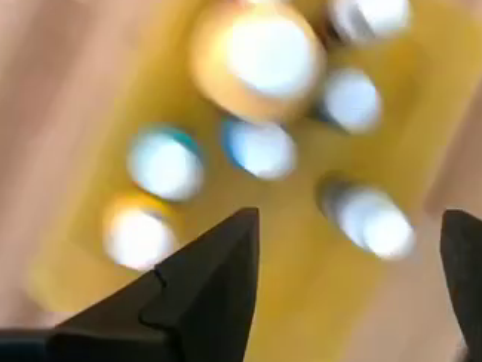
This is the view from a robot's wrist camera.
**Along the approach vector, what's the offset from the TCP to the tray at (347,315)? I need it in millimeters.**
Approximately 199 mm

**Quick one: in the hand's frame, is the tray at (347,315) up or down from the tool line, and how far? I need it in millimeters.**
Down: 179 mm

